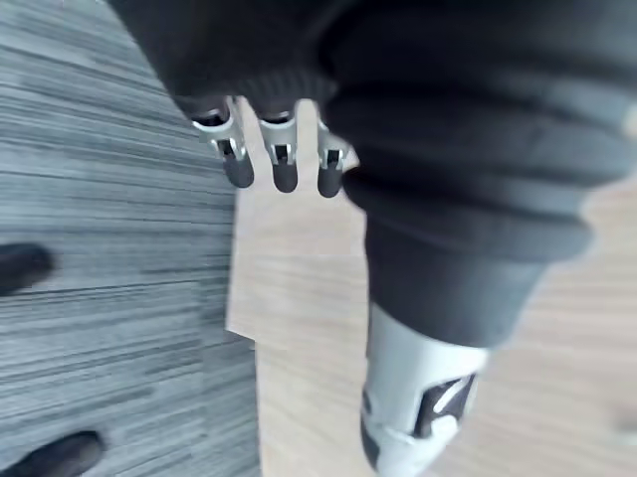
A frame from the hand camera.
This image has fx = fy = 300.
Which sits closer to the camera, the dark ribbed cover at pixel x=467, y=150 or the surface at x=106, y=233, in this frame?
The dark ribbed cover at pixel x=467, y=150.
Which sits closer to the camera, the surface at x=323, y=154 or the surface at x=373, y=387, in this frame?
The surface at x=373, y=387.
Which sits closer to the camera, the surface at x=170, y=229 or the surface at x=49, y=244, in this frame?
The surface at x=49, y=244.
